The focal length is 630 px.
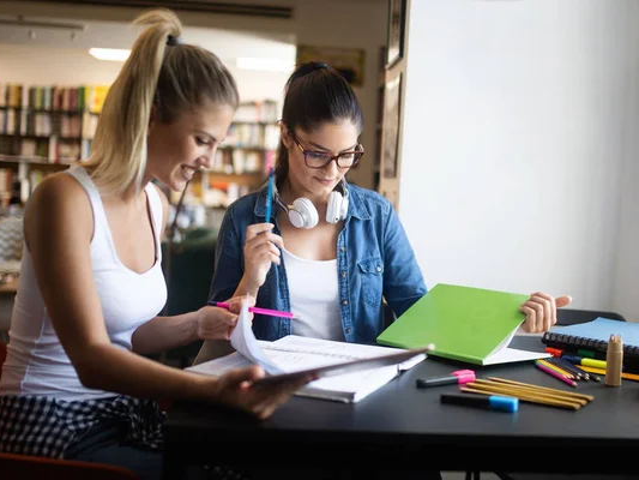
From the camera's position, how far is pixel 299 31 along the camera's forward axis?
644 centimetres

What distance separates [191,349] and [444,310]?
2.79 meters

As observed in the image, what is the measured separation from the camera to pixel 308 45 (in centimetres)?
643

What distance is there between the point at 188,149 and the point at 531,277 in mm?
1598

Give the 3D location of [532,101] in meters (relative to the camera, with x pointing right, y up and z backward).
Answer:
(0.77, 0.50, -2.29)

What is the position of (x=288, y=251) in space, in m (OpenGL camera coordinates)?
(-0.08, -0.03, -1.71)

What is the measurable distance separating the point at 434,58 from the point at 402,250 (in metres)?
0.83

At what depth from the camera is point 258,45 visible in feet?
24.2

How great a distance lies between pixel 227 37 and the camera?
718 cm

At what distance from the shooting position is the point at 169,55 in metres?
1.15

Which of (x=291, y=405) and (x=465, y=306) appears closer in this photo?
(x=291, y=405)

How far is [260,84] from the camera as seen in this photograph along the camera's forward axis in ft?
28.8

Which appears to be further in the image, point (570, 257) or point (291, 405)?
point (570, 257)

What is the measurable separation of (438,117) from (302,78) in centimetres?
75

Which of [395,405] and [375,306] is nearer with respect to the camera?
[395,405]

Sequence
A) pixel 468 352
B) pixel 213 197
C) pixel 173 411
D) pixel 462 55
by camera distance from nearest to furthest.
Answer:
pixel 173 411
pixel 468 352
pixel 462 55
pixel 213 197

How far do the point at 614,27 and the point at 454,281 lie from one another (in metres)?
1.06

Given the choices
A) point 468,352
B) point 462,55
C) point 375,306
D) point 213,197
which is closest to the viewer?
point 468,352

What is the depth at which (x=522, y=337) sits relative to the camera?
1593mm

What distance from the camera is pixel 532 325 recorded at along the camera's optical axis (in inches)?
52.6

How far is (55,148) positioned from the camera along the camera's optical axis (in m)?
8.21

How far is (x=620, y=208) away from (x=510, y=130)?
1.61 feet

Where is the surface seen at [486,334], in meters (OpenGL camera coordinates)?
(0.34, -0.19, -1.30)
